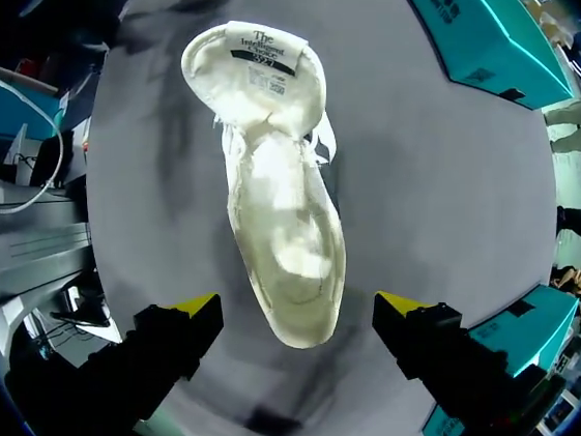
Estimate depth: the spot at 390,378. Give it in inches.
It's about 10.1 in away.

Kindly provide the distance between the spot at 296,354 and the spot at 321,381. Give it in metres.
Just about 0.070 m.

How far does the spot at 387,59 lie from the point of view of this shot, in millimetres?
It's about 221 mm away.

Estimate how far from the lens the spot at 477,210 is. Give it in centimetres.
Somewhere near 23.1 cm.

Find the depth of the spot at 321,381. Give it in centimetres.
26.0 cm from the camera.

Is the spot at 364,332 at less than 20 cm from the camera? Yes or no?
no

